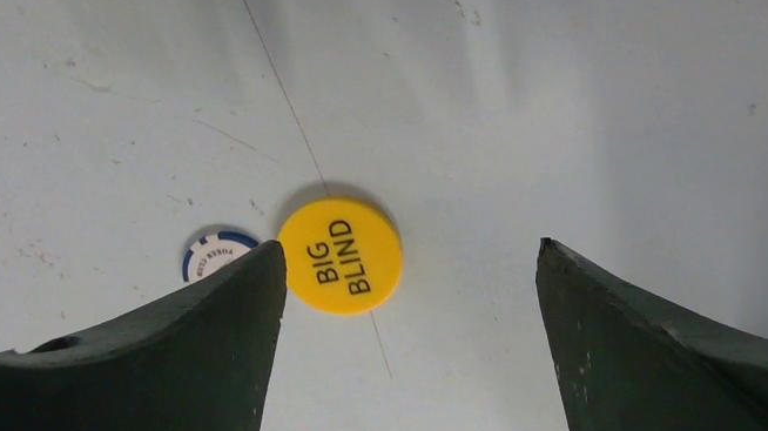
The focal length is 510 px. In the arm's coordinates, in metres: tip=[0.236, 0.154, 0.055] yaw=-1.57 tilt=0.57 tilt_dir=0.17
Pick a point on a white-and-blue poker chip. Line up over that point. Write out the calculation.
White-and-blue poker chip: at (216, 249)
Going straight down, the gripper lands at: (424, 201)
Error right in the image ≈ -0.083 m
Error up in the image ≈ -0.022 m
Image right, in the arm's axes = (cos(yaw), sin(yaw)) = (cos(-1.57), sin(-1.57)) = (0.001, -1.000)
Image up, in the arm's axes = (-sin(yaw), cos(yaw)) = (1.000, 0.001)
Move = error right * image right + error up * image up = -0.083 * (0.001, -1.000) + (-0.022) * (1.000, 0.001) = (-0.022, 0.083) m
Goal = tip + move = (0.236, 0.154) + (-0.022, 0.083) = (0.214, 0.237) m
Length of the move = sqrt((-0.022)^2 + 0.083^2) = 0.086 m
Already lined up (within 0.02 m)? 0.086 >= 0.02, so no
